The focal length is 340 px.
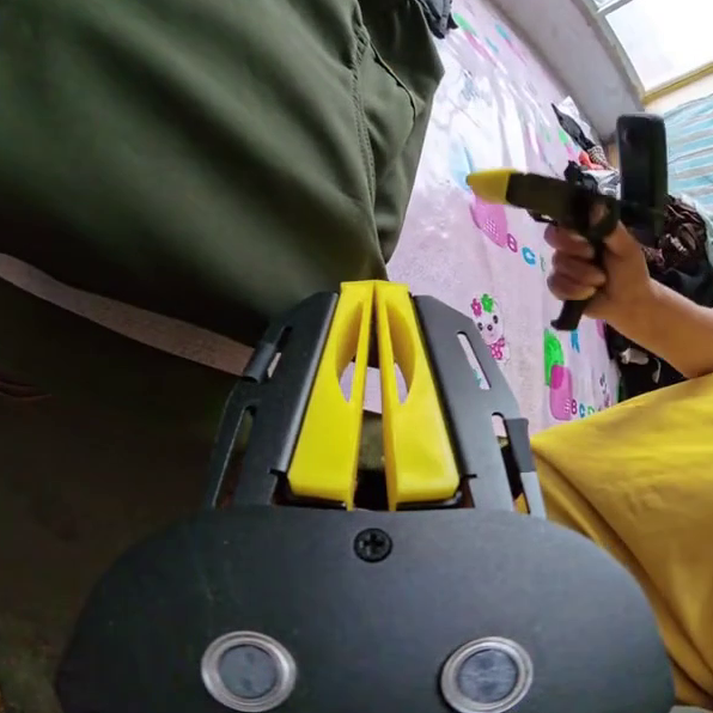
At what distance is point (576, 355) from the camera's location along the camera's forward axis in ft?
2.82

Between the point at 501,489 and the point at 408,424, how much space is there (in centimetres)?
2.6

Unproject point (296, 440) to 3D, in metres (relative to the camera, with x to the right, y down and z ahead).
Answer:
(-0.014, 0.019, 0.076)

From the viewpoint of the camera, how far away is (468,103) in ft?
2.31

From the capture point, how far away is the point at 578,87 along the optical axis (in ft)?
5.40

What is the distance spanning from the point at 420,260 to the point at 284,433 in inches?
19.06

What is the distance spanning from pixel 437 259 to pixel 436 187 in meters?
0.15

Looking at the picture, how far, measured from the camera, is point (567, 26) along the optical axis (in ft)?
4.10

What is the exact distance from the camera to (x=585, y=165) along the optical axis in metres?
1.30

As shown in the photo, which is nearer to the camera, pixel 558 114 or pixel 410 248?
pixel 410 248

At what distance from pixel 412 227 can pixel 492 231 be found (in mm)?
260

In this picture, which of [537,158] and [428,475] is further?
[537,158]

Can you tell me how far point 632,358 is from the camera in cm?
113.3

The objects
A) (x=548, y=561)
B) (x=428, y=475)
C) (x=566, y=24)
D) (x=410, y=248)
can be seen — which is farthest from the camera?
(x=566, y=24)

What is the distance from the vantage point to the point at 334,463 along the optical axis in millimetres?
72

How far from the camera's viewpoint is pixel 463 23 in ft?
2.76

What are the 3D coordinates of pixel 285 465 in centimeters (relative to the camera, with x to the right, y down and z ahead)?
(-1.5, 2.4, 7.0)

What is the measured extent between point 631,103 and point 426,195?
281.5 cm

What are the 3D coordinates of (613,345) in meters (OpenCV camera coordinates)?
(0.996, -0.002, 1.090)

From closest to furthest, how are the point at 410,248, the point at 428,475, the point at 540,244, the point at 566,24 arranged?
the point at 428,475 < the point at 410,248 < the point at 540,244 < the point at 566,24

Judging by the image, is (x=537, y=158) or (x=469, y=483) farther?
(x=537, y=158)

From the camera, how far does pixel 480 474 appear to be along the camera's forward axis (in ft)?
0.22

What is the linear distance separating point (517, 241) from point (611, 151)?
2488mm
